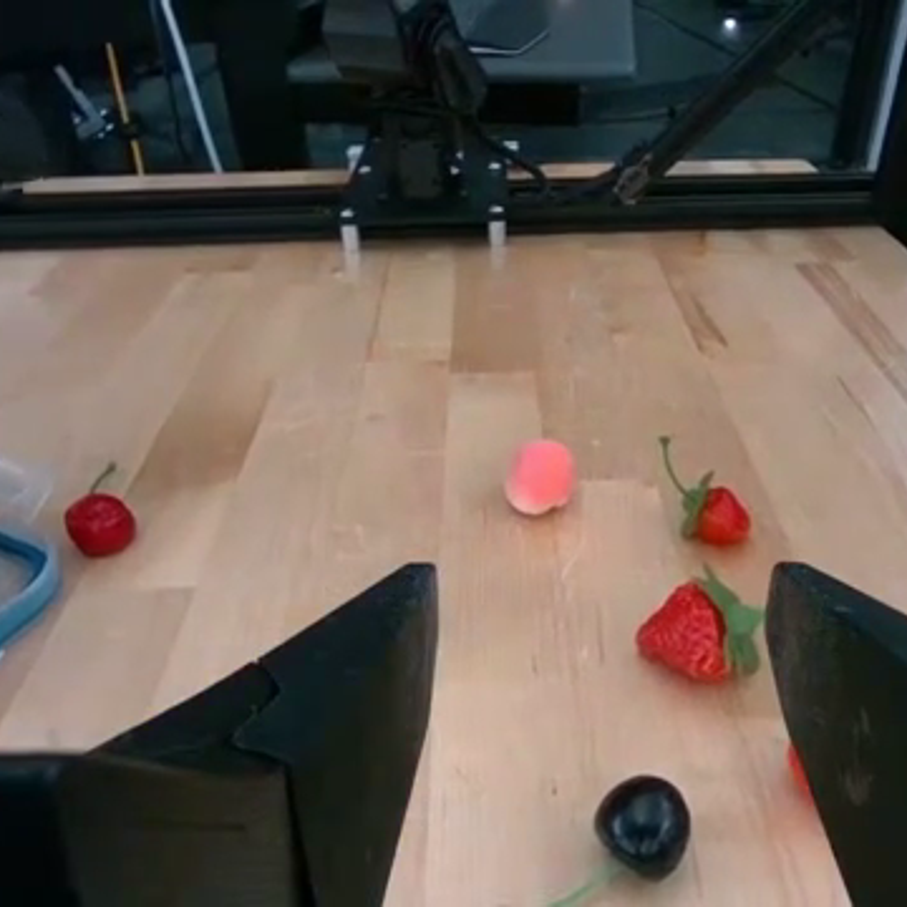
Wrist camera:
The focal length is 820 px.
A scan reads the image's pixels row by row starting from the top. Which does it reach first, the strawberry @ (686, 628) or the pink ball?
the pink ball
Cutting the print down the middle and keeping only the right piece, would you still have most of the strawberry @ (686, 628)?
yes
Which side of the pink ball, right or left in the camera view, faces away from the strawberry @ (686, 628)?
left
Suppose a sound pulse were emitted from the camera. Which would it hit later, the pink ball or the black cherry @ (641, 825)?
the pink ball
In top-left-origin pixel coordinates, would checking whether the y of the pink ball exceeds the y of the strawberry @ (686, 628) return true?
no
